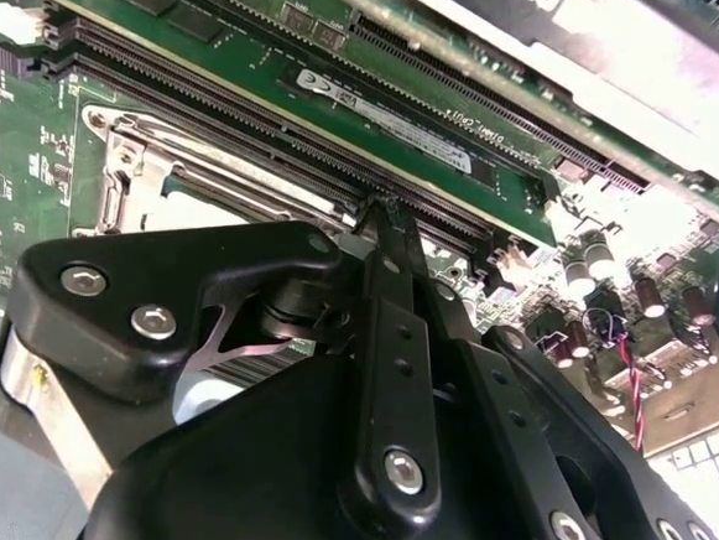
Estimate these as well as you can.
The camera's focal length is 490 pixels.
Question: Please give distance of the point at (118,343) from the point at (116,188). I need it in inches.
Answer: 4.4 in.

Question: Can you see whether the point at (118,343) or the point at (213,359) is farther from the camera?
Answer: The point at (213,359).

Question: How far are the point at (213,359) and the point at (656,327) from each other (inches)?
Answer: 5.9 in.

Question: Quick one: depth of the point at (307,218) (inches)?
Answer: 6.4 in.

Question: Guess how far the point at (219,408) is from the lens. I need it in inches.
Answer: 2.8 in.

